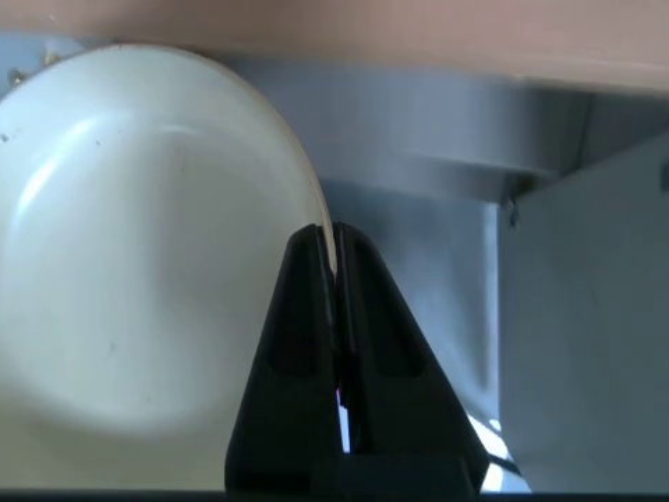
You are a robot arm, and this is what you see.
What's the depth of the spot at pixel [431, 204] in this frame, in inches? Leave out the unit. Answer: 35.1
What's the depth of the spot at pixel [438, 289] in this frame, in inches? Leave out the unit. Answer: 35.9
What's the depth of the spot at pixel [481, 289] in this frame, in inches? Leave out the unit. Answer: 35.3
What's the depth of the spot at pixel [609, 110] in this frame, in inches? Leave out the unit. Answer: 16.4
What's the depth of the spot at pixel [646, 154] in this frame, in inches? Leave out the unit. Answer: 12.8
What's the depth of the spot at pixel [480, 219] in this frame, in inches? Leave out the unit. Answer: 34.6
